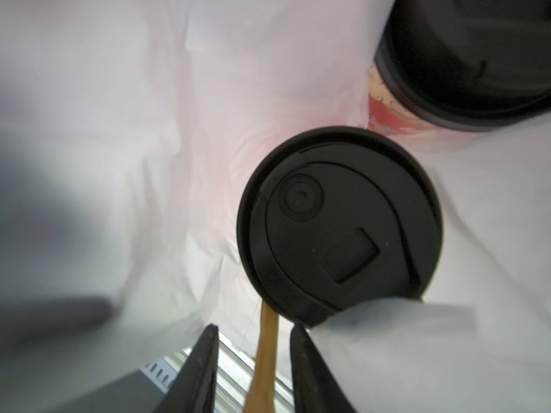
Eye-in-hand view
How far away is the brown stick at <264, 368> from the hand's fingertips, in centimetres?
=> 1.2cm
